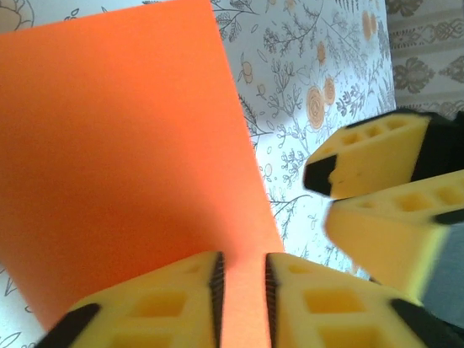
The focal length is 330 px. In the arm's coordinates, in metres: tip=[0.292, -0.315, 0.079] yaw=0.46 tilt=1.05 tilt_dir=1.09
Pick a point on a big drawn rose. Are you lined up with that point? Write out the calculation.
Big drawn rose: at (315, 99)
Going straight down, the gripper lands at: (228, 263)
Offset right in the image ≈ 0.197 m
Offset up in the image ≈ 0.093 m
Image right, in the arm's axes = (cos(yaw), sin(yaw)) = (cos(0.46), sin(0.46)) = (0.896, 0.444)
Image up, in the arm's axes = (-sin(yaw), cos(yaw)) = (-0.444, 0.896)
Move = offset right * image right + offset up * image up = 0.197 * (0.896, 0.444) + 0.093 * (-0.444, 0.896) = (0.135, 0.171) m
New position = tip + move = (0.292, -0.315) + (0.135, 0.171) = (0.427, -0.144) m
Distance to move = sqrt(0.135^2 + 0.171^2) = 0.218 m
Lined up (within 0.02 m)? 0.218 >= 0.02, so no
